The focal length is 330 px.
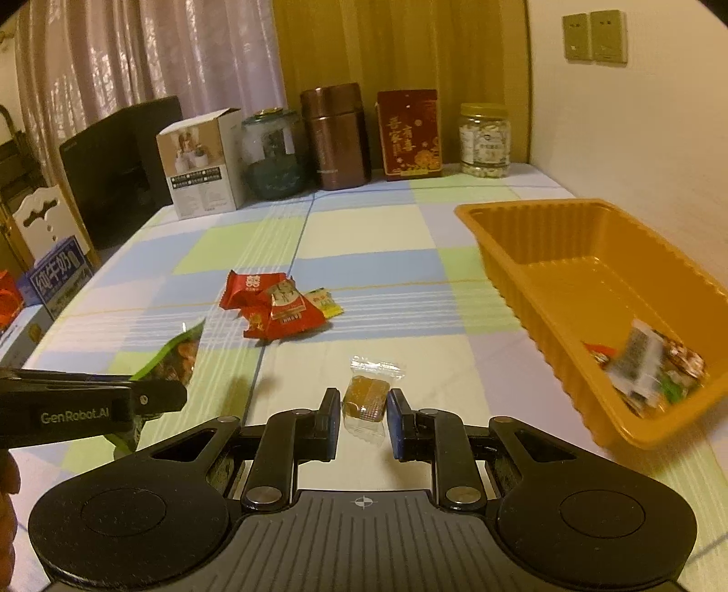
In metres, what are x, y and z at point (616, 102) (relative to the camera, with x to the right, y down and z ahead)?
(0.363, -0.302, 0.307)

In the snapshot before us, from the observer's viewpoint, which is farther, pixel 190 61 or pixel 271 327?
pixel 190 61

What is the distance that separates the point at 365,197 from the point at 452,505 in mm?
541

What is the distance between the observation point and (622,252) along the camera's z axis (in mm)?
290

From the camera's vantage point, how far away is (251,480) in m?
0.061

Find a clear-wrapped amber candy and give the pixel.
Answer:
(366,400)

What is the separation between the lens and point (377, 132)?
1.947ft

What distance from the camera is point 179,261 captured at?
1.473ft

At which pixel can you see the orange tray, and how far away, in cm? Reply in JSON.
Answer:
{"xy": [569, 274], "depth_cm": 31.4}

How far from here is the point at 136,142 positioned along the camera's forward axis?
2.103 feet

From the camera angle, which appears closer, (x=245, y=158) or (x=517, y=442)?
(x=517, y=442)

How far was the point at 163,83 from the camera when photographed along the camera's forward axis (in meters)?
1.120

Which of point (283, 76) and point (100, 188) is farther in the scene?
point (100, 188)

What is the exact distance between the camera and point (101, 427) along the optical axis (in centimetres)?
10.3

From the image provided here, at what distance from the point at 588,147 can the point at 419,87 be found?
335 mm

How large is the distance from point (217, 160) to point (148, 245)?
0.195 metres

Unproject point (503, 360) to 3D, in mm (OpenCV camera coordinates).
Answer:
(109, 33, 242)

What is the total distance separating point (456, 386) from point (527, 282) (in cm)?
8.7

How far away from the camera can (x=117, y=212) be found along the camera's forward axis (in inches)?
29.96
